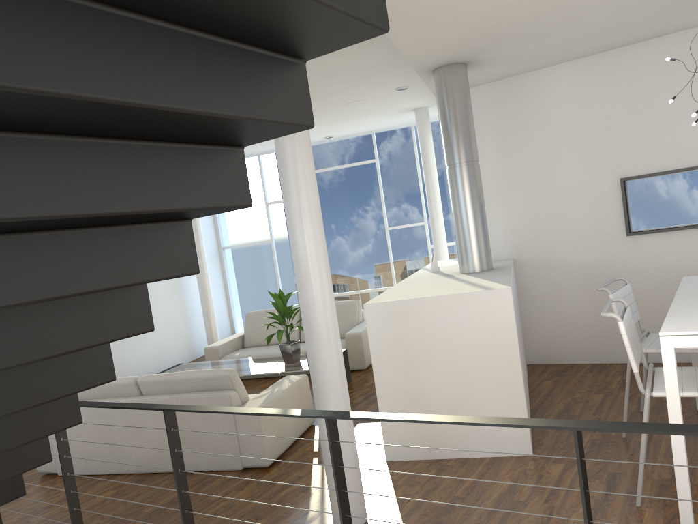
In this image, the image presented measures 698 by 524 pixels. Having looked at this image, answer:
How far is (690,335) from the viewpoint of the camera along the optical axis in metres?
2.01

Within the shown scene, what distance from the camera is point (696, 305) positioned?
7.94ft

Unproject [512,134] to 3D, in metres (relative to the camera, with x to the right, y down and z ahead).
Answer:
(1.24, -1.09, 4.58)

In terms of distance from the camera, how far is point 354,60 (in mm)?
4209

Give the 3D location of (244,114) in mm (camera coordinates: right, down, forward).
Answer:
(-228, -354, 1315)

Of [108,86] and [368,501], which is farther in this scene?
[368,501]

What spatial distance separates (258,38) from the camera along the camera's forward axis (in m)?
1.31

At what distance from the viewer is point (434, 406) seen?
3097mm

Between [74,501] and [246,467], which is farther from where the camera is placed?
[246,467]

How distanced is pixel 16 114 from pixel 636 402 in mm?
3515

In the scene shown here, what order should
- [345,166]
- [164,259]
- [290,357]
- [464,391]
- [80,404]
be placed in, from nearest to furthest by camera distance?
[164,259] < [80,404] < [464,391] < [290,357] < [345,166]

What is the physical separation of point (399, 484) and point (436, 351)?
67 cm

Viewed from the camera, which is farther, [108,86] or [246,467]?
[246,467]

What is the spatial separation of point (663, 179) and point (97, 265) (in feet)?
12.8

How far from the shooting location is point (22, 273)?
1373mm

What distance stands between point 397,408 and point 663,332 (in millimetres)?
1461

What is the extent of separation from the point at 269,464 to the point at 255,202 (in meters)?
5.16

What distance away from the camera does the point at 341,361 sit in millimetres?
2515

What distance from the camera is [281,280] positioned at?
26.4 ft

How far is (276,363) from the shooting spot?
15.8ft

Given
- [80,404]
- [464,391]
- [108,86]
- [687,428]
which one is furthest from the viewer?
[464,391]

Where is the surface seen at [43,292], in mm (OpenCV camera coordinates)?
(-713, 34, 1409)

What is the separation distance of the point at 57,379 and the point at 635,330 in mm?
2271
